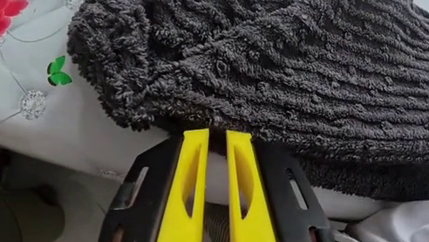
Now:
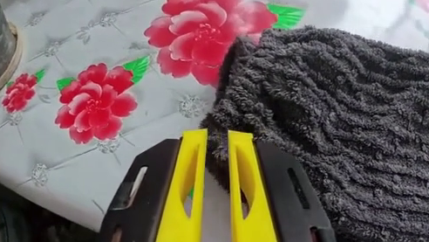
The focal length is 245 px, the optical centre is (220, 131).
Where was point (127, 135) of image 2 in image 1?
[14, 32]
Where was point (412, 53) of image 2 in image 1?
out of view
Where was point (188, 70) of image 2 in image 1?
out of view
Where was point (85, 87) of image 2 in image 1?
out of view
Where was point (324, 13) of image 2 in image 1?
out of view
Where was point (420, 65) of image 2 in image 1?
out of view
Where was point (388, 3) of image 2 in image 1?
out of view
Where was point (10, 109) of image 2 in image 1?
out of view
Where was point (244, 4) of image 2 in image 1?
out of view
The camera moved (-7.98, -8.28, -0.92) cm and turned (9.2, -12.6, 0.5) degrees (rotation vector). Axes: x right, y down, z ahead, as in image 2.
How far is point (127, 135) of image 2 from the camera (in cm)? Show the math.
In image 1: (14, 32)
Lens distortion: too large to triangulate
Depth by eye ≈ 29.4 cm
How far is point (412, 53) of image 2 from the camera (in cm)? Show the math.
In image 1: out of view, so can't triangulate
Depth by eye ≈ 27.3 cm
